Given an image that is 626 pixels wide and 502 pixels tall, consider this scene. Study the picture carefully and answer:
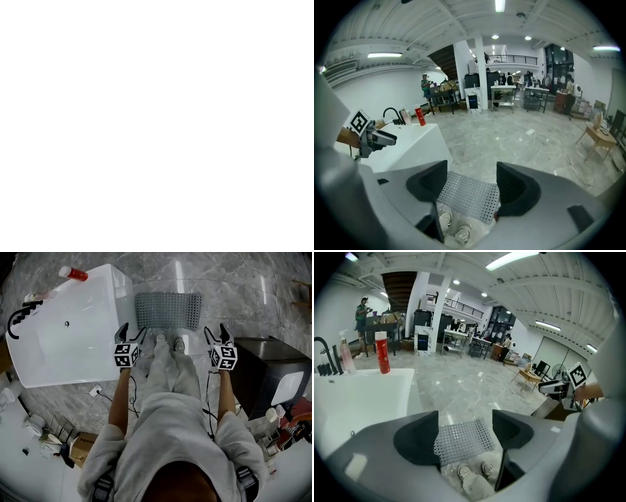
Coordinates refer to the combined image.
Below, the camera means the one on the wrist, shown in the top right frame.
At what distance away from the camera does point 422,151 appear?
1.570 feet

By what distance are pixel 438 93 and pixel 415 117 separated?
6.012 ft

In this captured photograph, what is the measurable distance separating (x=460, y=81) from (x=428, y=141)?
8.943 feet

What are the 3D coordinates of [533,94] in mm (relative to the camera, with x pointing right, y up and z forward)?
(2324, 1173, 2143)

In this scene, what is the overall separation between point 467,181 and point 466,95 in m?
2.103

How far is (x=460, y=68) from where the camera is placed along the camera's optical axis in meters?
2.442

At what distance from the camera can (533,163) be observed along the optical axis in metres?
0.687

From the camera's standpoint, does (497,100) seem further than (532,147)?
Yes

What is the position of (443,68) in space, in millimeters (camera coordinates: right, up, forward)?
(-1514, 3060, 3201)

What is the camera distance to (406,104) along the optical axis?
9.464ft

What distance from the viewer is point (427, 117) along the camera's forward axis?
2.736 m

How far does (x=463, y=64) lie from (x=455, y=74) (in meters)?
1.202

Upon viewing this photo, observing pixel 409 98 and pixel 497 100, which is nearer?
pixel 497 100

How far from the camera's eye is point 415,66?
2.551m

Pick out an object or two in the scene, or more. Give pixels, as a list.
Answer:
- bath mat (470, 195)

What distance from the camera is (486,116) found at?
2.081 meters

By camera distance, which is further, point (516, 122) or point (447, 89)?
point (447, 89)

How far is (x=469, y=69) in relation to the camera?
10.705ft
